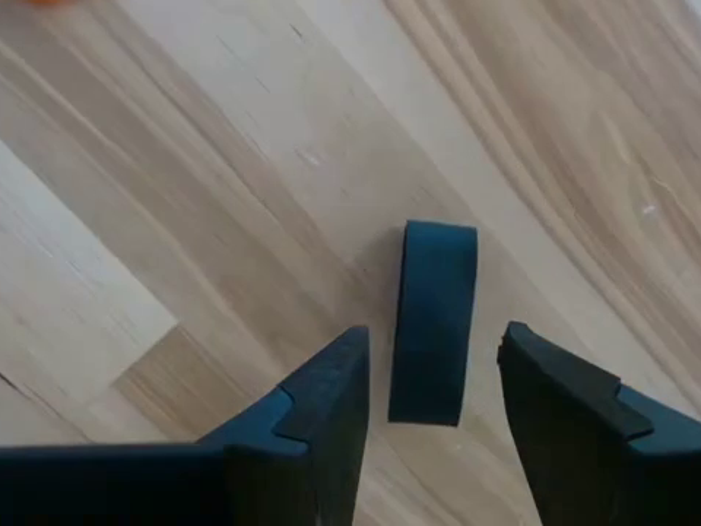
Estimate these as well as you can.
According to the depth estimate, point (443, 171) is 130 millimeters from the camera.
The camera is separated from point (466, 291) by 117 millimeters.
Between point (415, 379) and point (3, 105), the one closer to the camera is point (415, 379).
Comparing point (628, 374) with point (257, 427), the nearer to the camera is point (257, 427).
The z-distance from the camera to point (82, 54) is 136 millimeters.
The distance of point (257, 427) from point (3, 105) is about 134 millimeters.
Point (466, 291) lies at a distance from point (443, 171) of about 35 millimeters.
